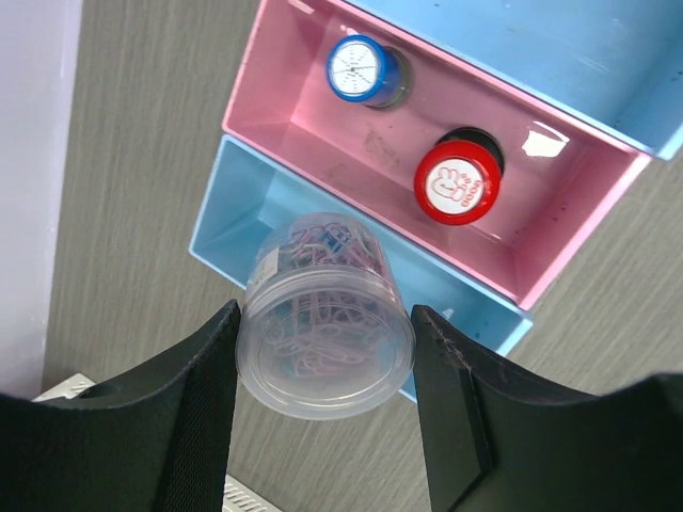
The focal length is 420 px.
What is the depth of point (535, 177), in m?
0.23
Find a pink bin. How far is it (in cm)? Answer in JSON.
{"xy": [568, 171], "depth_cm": 22.2}
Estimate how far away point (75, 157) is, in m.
0.34
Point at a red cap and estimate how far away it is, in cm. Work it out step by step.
Location: (459, 175)
Opposite edges: (426, 213), (488, 151)
Size in pixels = sqrt((488 - 426)^2 + (213 - 151)^2) = 88 px
Actual size: about 3.5 cm
Distance from the camera = focal length * actual size / size in pixels = 420 * 3.5 / 88 = 16.7 cm
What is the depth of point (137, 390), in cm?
7.1
